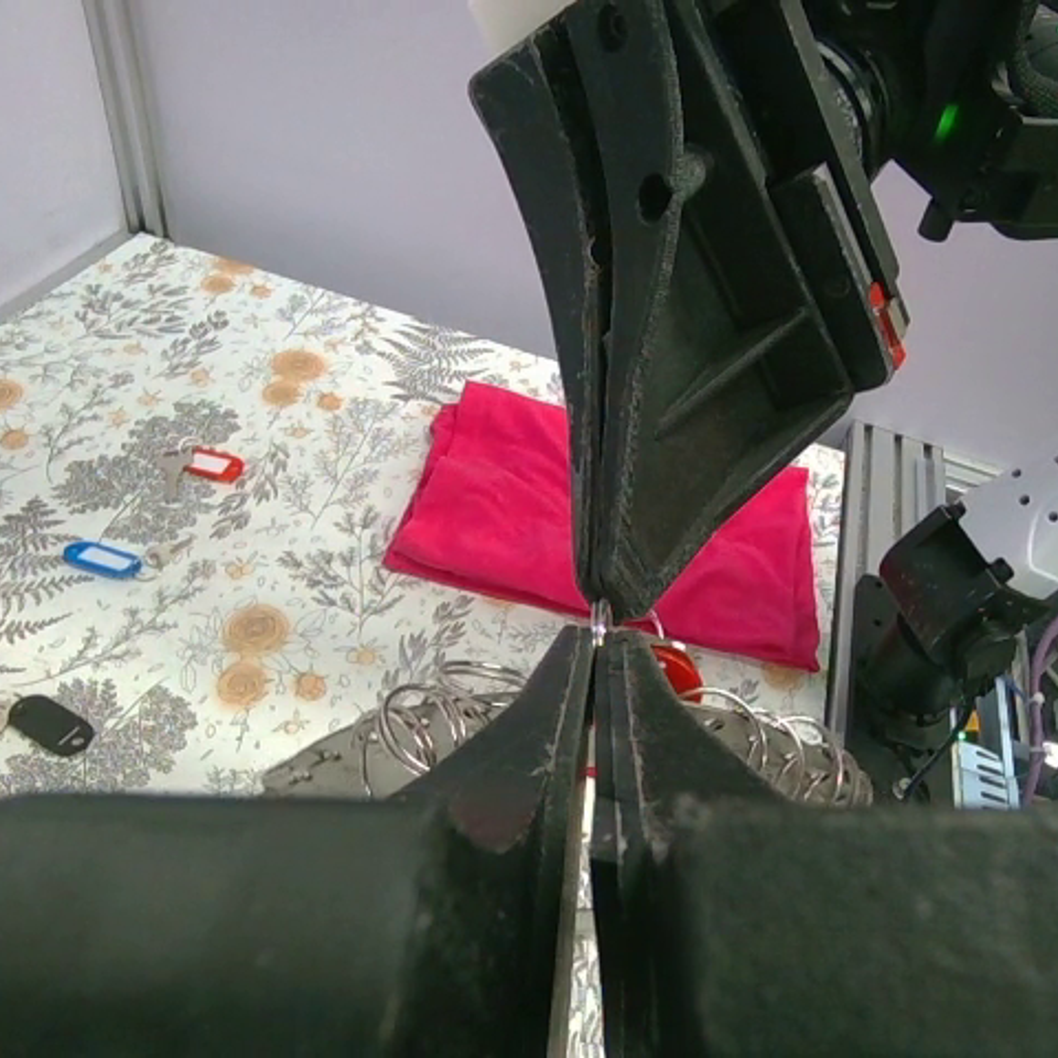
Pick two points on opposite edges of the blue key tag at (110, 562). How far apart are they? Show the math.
Actual size ≈ 4.9 cm
Edges: (67, 548), (138, 572)
Apparent size = √((138 − 67)² + (572 − 548)²) = 75 px
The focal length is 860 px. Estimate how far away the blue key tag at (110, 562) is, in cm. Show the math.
Depth = focal length × actual size ÷ apparent size = 860 × 4.9 ÷ 75 = 56.2 cm
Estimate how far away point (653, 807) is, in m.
0.07
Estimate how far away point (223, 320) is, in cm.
74.7
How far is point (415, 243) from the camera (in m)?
0.81
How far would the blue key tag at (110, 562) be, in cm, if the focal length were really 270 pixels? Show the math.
Depth = focal length × actual size ÷ apparent size = 270 × 4.9 ÷ 75 = 17.6 cm
